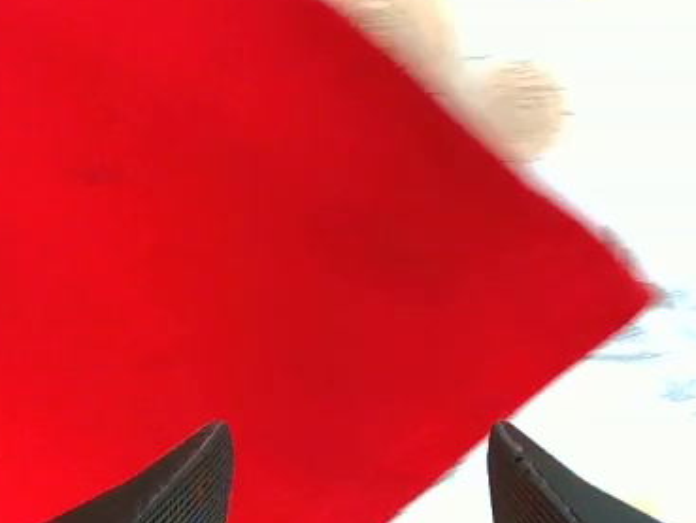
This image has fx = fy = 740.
Measured in 3D, the distance from the surface at column 561, row 499 to the surface at column 440, row 416 is 14.0 cm.
The estimated depth of the surface at column 561, row 499 from the camera is 9.9 cm.
The estimated distance from the surface at column 530, row 168 to the surface at column 459, row 50 is 3.8 cm.
The camera's distance to the surface at column 530, row 168 comes out to 21.2 cm.
As far as I can tell, the surface at column 459, row 50 is 20.4 cm from the camera.
